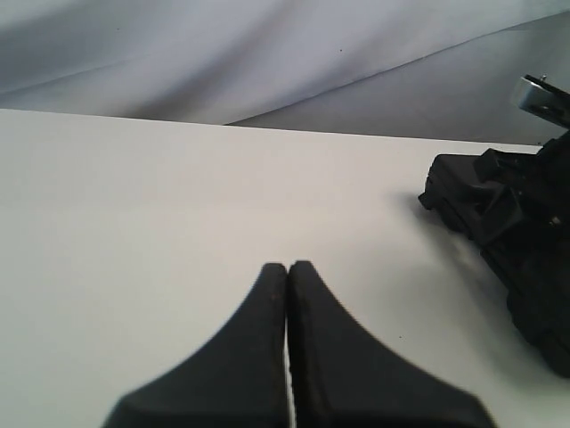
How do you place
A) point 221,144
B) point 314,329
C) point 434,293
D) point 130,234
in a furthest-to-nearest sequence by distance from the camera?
point 221,144, point 130,234, point 434,293, point 314,329

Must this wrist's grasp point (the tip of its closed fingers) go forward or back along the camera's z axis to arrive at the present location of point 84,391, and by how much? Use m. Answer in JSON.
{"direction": "forward", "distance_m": 0.175}

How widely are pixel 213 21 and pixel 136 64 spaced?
184mm

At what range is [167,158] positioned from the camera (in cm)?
57.6

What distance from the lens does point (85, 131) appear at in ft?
2.032

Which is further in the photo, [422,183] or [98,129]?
[98,129]

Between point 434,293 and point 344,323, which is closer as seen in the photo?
point 344,323

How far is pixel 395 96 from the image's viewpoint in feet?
3.158

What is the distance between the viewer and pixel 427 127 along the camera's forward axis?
1.005 metres

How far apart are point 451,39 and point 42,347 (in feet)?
2.907

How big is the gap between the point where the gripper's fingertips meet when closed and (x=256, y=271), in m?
0.292

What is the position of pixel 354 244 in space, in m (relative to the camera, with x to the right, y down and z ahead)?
(0.074, 0.052, 0.455)

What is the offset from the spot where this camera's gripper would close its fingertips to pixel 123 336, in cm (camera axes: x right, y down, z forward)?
(-12.3, 7.6, 21.5)

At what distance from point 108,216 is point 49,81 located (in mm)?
617

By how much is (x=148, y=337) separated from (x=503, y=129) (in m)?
0.946

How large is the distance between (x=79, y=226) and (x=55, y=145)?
19.1 cm

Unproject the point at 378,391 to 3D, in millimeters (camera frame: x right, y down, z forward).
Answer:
(12, 26, 58)

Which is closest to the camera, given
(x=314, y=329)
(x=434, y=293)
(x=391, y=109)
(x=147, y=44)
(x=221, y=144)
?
(x=314, y=329)

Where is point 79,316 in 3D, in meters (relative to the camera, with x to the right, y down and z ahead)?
(-0.160, 0.095, 0.347)

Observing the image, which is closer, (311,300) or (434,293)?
(311,300)

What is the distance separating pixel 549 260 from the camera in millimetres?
360

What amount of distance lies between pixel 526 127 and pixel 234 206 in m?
0.819

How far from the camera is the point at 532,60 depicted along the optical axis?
3.032 feet

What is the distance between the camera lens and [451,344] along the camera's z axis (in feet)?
1.165

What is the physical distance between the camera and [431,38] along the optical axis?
0.897m

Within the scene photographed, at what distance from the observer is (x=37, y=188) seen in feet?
1.603

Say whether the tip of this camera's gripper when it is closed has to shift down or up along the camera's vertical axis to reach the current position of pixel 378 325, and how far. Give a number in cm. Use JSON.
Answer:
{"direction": "down", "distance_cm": 7.7}
